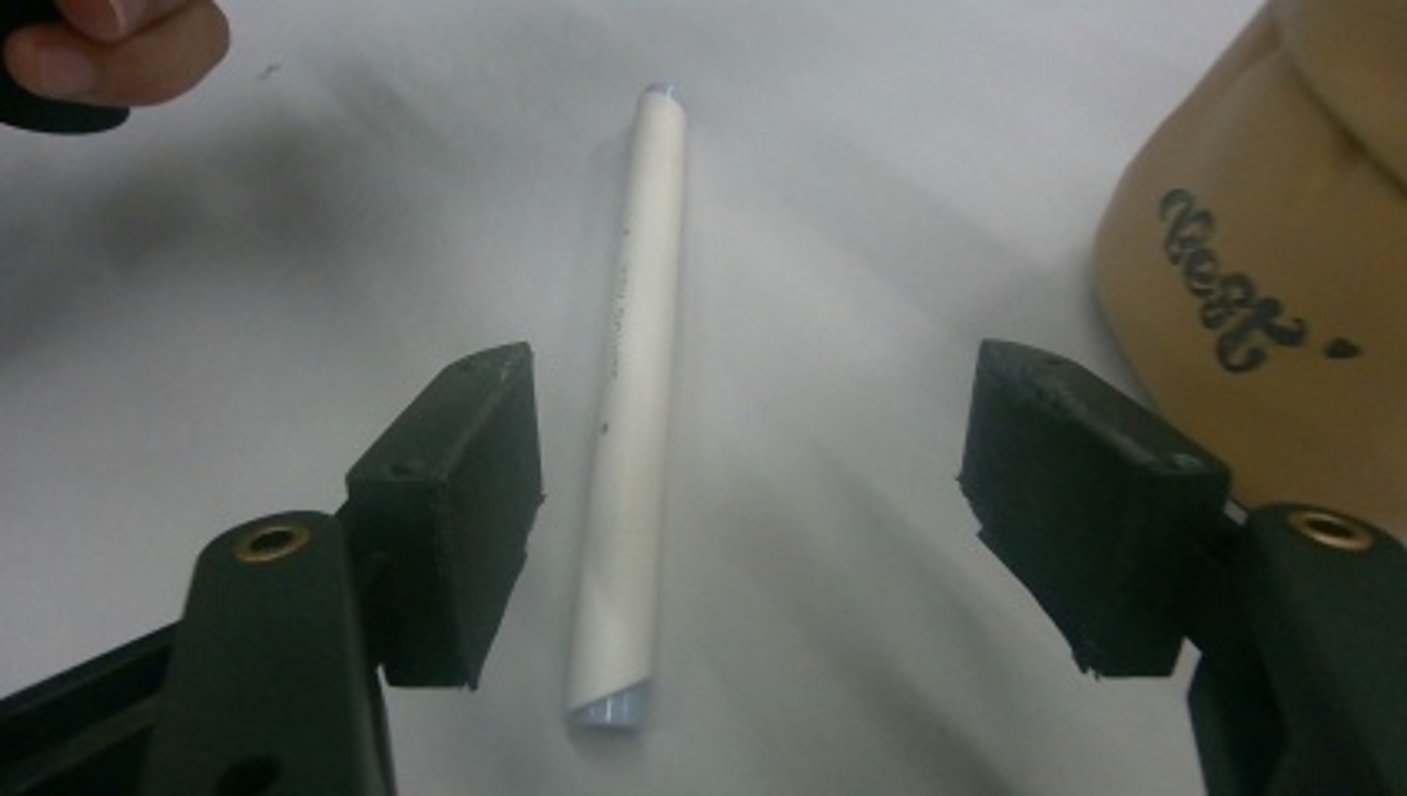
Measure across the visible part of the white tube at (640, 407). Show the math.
Physical size ≈ 1.2 cm
Endpoints: (602, 405), (668, 410)
Size in pixels = √((668 - 602)² + (410 - 405)²) = 66 px
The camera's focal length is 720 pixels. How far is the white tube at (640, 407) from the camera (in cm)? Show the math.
Depth = focal length · physical size / size in pixels = 720 · 1.2 / 66 = 13.1 cm
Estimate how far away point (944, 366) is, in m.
0.14
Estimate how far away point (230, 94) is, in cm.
20.4
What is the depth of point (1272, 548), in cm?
6.4
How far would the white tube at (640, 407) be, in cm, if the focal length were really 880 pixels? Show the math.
Depth = focal length · physical size / size in pixels = 880 · 1.2 / 66 = 16.0 cm
